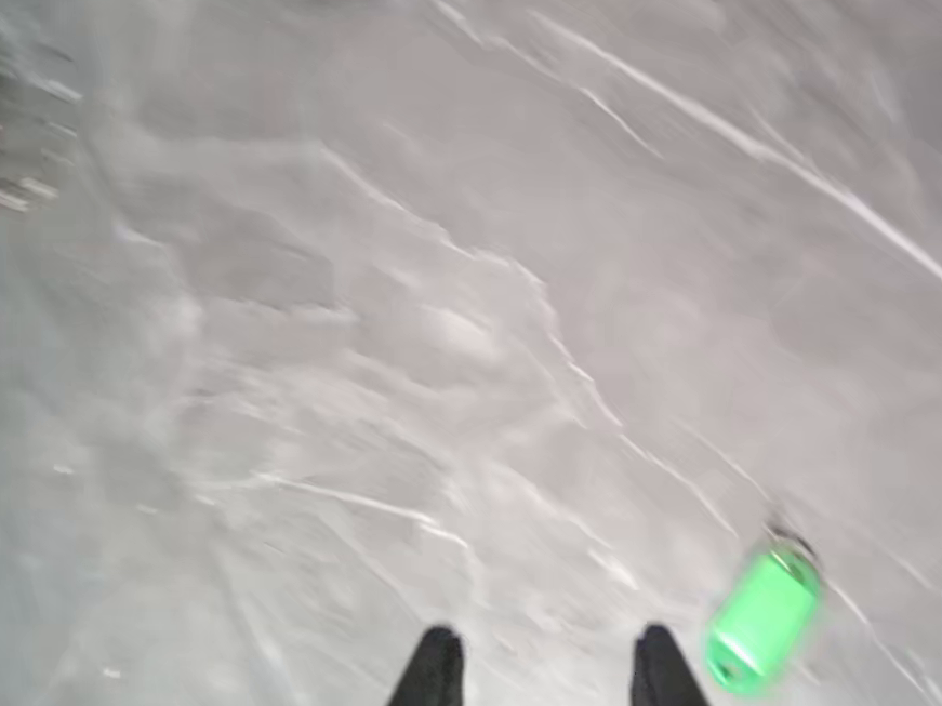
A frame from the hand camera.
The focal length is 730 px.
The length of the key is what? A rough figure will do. 54 mm
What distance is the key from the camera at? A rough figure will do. 243 mm
